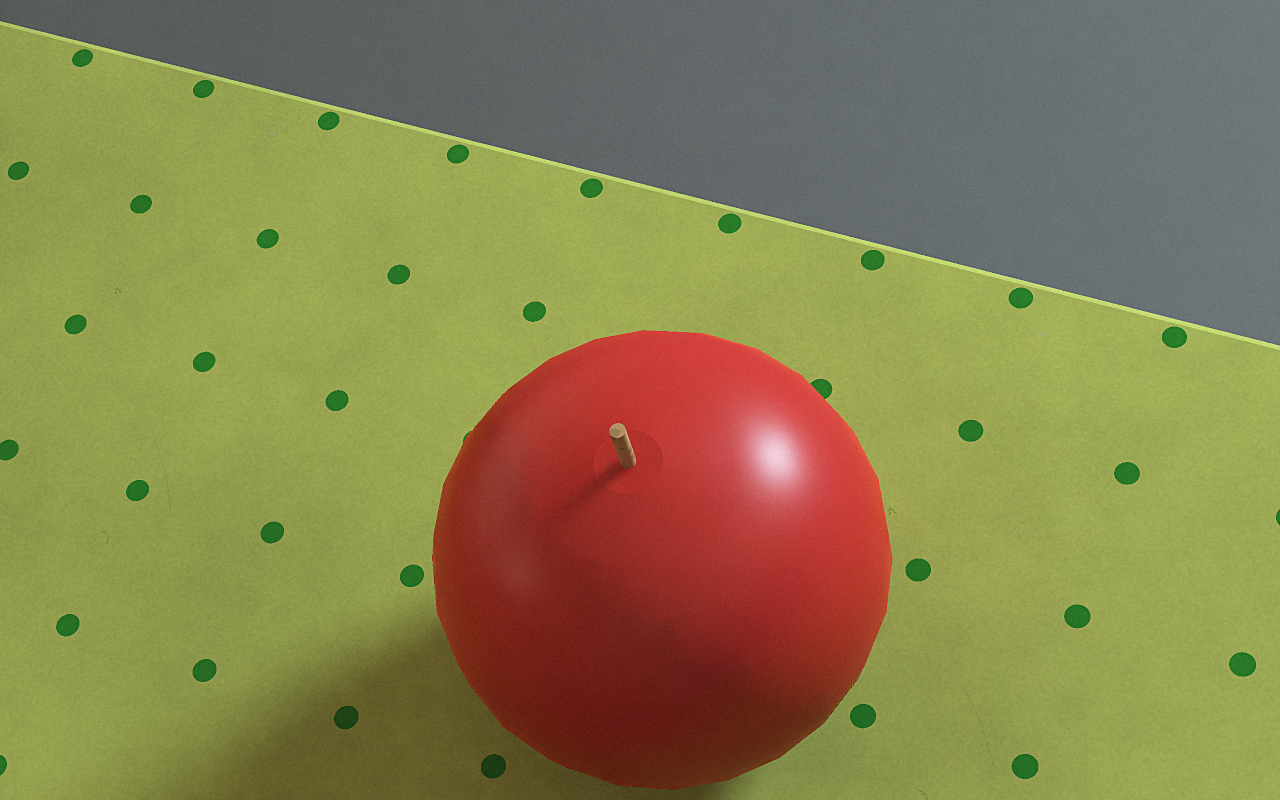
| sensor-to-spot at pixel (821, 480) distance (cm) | 41.8 |
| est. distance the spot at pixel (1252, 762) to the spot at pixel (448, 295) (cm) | 17.4 |
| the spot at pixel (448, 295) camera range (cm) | 51.5 |
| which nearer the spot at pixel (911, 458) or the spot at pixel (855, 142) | spot at pixel (911, 458) |
